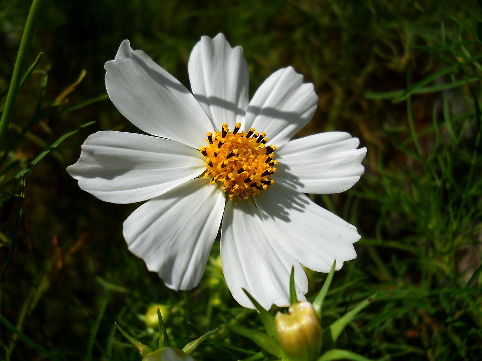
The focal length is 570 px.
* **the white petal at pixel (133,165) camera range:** 13.0 cm
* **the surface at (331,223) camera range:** 14.1 cm
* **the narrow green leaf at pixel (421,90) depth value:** 17.5 cm
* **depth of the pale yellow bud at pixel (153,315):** 15.1 cm
